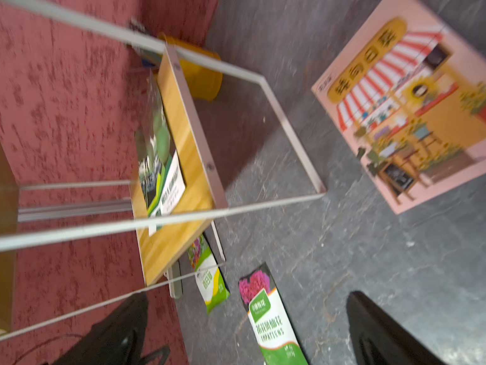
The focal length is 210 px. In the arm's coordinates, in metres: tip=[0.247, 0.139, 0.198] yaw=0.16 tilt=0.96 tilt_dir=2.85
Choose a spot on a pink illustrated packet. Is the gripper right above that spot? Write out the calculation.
Pink illustrated packet: pixel (435, 108)
Going straight down, the gripper lands at: (396, 228)
Error right in the picture ≈ 0.022 m
Error up in the picture ≈ 0.105 m
Picture right, in the arm's axes = (cos(yaw), sin(yaw)) = (cos(0.16), sin(0.16)) = (0.987, 0.159)
Picture up, in the arm's axes = (-sin(yaw), cos(yaw)) = (-0.159, 0.987)
Move = error right · picture right + error up · picture up = 0.022 · (0.987, 0.159) + 0.105 · (-0.159, 0.987) = (0.005, 0.107) m
New position = tip + move = (0.247, 0.139) + (0.005, 0.107) = (0.252, 0.246) m
Length of the move = √(0.005² + 0.107²) = 0.107 m
Lined up (within 0.02 m)? 0.107 ≥ 0.02, so no
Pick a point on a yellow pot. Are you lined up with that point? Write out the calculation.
Yellow pot: pixel (203, 82)
Going straight down, the gripper lands at: (396, 228)
Error right in the picture ≈ -0.329 m
Error up in the picture ≈ 0.210 m
Picture right, in the arm's axes = (cos(yaw), sin(yaw)) = (cos(0.16), sin(0.16)) = (0.987, 0.159)
Picture up, in the arm's axes = (-sin(yaw), cos(yaw)) = (-0.159, 0.987)
Move = error right · picture right + error up · picture up = -0.329 · (0.987, 0.159) + 0.210 · (-0.159, 0.987) = (-0.358, 0.155) m
New position = tip + move = (0.247, 0.139) + (-0.358, 0.155) = (-0.111, 0.294) m
Length of the move = √((-0.358)² + 0.155²) = 0.390 m
Lined up (within 0.02 m)? 0.390 ≥ 0.02, so no
